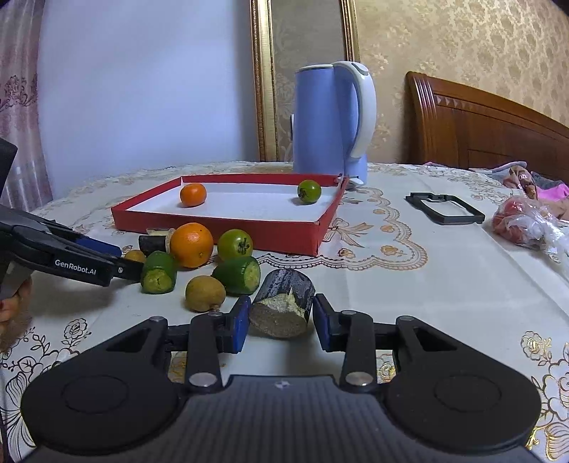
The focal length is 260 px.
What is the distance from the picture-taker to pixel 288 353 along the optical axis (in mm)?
151

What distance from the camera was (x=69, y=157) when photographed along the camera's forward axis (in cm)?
103.1

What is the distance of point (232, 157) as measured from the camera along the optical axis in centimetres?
109.6

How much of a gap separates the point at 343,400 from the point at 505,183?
1.001m

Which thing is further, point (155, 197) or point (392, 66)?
point (392, 66)

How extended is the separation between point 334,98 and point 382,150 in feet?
2.430

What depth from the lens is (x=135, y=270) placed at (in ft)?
0.682

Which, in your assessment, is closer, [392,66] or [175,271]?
[175,271]

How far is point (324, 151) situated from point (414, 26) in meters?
1.029

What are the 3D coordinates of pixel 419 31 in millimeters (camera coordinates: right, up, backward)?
(634, 936, -816)

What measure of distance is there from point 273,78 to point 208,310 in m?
0.949

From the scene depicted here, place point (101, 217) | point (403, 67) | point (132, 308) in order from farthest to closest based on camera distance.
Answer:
1. point (403, 67)
2. point (101, 217)
3. point (132, 308)

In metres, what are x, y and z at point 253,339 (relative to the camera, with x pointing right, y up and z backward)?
(-0.018, -0.067, -0.164)

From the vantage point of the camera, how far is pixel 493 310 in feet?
0.517

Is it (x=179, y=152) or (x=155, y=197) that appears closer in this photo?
(x=155, y=197)

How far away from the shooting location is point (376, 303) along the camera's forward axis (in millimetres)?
189

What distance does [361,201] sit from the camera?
0.400m

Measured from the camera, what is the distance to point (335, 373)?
0.135 metres

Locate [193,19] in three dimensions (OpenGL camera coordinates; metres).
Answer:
(-0.382, 0.948, -0.826)

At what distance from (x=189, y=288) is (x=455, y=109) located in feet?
4.072

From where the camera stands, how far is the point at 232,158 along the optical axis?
1099mm

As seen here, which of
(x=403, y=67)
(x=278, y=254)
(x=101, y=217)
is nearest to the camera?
(x=278, y=254)

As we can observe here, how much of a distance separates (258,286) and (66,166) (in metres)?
1.462
